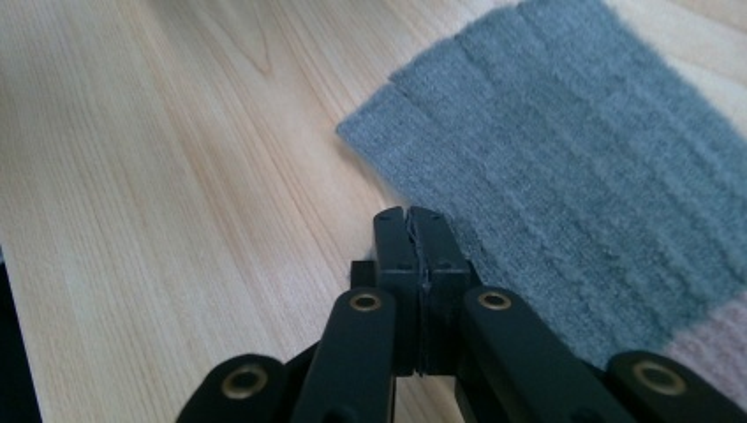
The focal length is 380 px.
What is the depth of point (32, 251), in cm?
14.5
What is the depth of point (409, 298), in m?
0.071
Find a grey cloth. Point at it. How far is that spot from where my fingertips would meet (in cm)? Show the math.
Where the fingertips would meet: pixel (403, 233), depth ≈ 11.2 cm
Grey cloth: pixel (538, 133), depth ≈ 11.1 cm
Forward = object depth - fingertip depth = 11.1 - 11.2 = -0.1 cm
Right of the fingertips ≈ 3.9 cm
Down from the fingertips ≈ -2.9 cm
Total distance = √(forward² + right² + down²) = √((-0.1)² + 3.9² + (-2.9)²) = 4.9 cm
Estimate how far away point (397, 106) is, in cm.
12.3
